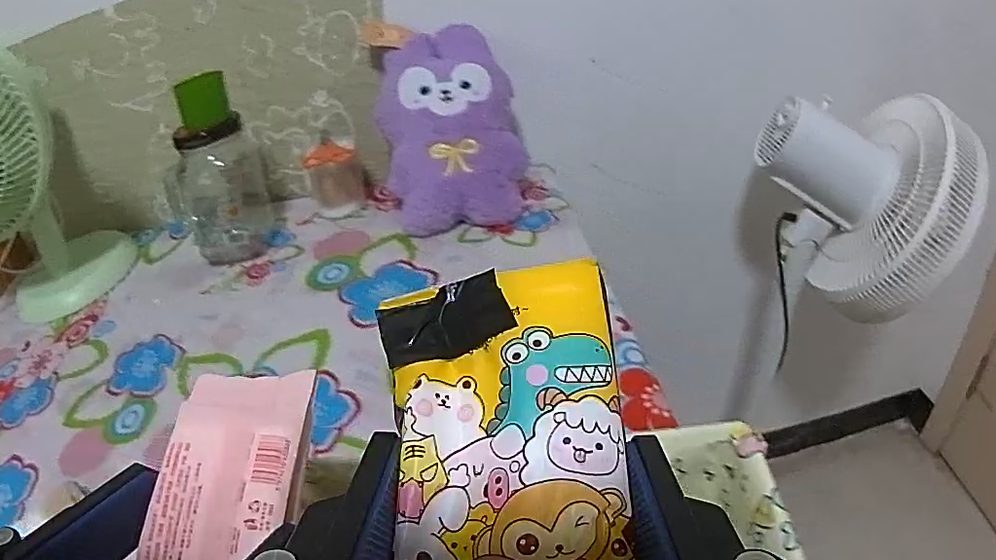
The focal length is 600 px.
<question>Which is at less depth: the purple plush bunny at pixel x=457, y=130 or the yellow tissue pack at pixel x=510, y=461? Answer in a sentence.</question>
<answer>The yellow tissue pack is nearer the lens.</answer>
<question>Which is at less depth: the white floor fan at pixel x=880, y=207 or the pink pack at pixel x=228, y=480? Answer in a sentence.</question>
<answer>The pink pack is nearer the lens.</answer>
<question>Now find how far the yellow tissue pack at pixel x=510, y=461 is from the purple plush bunny at pixel x=457, y=130. Tell me briefly.</question>
<answer>Best guess: 18.9 inches.</answer>
